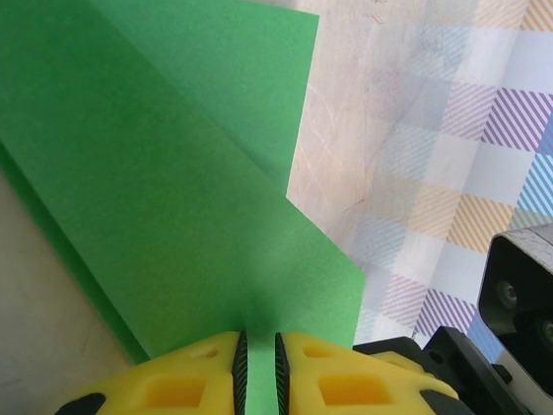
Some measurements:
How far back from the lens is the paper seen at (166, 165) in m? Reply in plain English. 0.073 m or so.
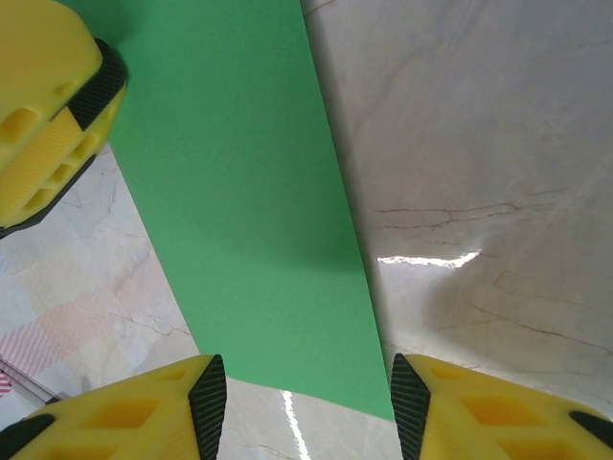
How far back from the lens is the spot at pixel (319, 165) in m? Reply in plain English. 0.098 m or so.
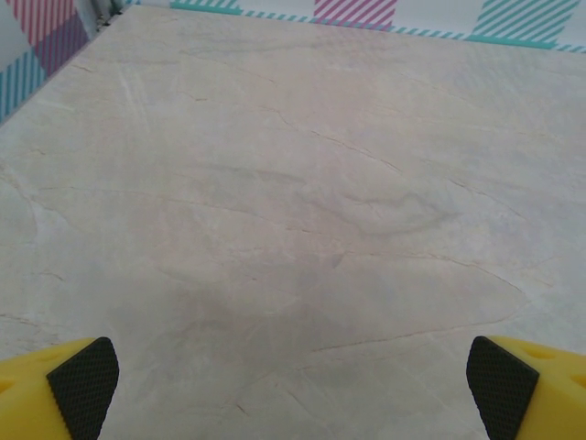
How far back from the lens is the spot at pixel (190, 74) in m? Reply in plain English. 0.310 m or so.
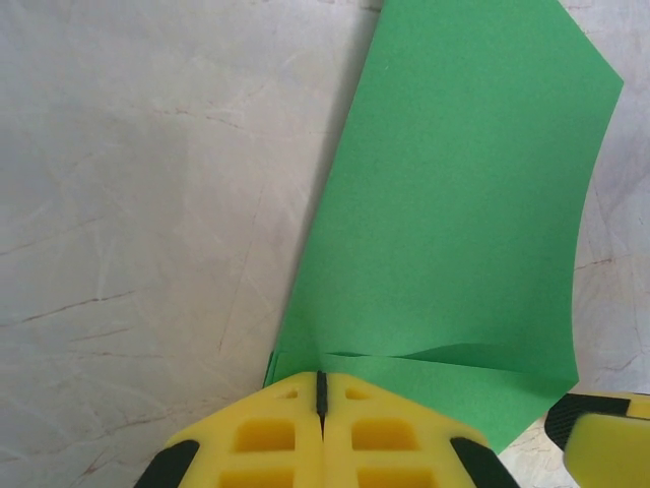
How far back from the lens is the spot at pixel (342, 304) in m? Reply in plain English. 0.094 m or so.
